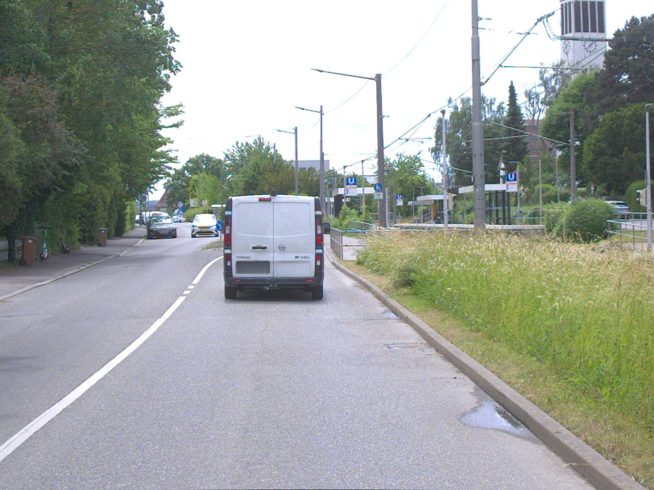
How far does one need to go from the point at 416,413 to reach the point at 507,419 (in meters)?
0.74

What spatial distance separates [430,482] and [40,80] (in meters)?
35.4

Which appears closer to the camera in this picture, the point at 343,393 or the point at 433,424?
the point at 433,424

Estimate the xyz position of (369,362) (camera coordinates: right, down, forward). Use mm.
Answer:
(449, 1237, 14844)

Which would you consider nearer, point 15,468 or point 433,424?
point 15,468

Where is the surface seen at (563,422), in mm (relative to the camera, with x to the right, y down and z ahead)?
(1648, 1232, 9786)

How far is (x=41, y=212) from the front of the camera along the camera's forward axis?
45749 millimetres

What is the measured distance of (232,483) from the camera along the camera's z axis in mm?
8078

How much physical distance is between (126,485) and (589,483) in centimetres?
268

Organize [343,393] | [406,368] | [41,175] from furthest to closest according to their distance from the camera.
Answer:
[41,175], [406,368], [343,393]

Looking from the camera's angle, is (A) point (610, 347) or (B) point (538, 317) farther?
(B) point (538, 317)

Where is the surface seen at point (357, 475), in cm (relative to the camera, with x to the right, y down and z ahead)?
(18, 138, 843)

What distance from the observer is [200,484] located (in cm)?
806

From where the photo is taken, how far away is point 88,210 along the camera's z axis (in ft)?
203

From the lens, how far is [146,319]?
20.8 metres

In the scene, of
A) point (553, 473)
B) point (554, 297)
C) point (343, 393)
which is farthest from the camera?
point (554, 297)

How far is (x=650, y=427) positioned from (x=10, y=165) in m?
29.4

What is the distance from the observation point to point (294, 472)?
8.43 m

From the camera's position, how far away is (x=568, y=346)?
12523 mm

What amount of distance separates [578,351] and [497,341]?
390 cm

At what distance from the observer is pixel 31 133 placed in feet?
125

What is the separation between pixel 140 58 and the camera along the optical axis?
51.7m

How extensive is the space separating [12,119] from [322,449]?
30.5 m
